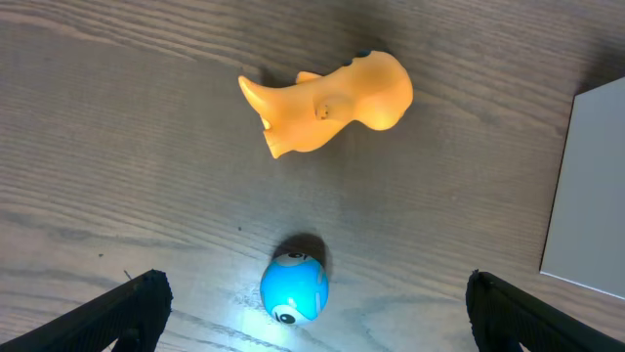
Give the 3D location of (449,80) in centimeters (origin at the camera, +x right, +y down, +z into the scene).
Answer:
(13.9, -9.8, 32.5)

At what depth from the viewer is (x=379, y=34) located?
12.85 inches

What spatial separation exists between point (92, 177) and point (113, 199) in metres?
0.031

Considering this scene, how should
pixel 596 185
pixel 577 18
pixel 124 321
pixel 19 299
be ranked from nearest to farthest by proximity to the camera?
1. pixel 124 321
2. pixel 596 185
3. pixel 19 299
4. pixel 577 18

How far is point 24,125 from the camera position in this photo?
12.31 inches

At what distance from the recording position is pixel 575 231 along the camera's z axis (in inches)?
11.14

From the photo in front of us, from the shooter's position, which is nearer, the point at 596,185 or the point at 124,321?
the point at 124,321

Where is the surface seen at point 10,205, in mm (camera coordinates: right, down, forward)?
(-298, 29, 307)

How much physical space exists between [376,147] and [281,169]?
97 millimetres

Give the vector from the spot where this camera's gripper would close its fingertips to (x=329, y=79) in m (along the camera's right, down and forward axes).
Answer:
(0.013, -0.115, 0.171)

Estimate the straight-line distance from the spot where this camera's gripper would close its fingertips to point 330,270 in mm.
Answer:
222

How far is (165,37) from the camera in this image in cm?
32.2

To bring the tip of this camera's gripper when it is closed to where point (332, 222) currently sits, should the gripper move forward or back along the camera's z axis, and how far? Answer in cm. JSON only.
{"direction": "forward", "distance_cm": 21.7}

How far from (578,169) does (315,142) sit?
251 millimetres

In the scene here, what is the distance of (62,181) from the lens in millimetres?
310

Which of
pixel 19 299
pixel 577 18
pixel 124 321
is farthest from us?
pixel 577 18

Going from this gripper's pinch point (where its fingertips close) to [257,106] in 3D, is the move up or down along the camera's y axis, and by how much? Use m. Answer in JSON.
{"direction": "up", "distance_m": 0.092}

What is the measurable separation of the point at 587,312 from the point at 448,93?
0.257m

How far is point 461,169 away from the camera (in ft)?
1.046

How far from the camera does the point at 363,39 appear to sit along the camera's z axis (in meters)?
0.326

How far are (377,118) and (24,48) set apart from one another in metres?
0.359

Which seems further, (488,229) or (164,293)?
(488,229)

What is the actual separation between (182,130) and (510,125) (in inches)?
13.10

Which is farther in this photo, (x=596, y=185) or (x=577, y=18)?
(x=577, y=18)

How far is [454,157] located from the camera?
1.048 feet

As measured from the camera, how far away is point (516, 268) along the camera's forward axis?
313mm

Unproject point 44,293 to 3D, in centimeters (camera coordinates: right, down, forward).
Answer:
(-26.0, 11.3, 30.2)
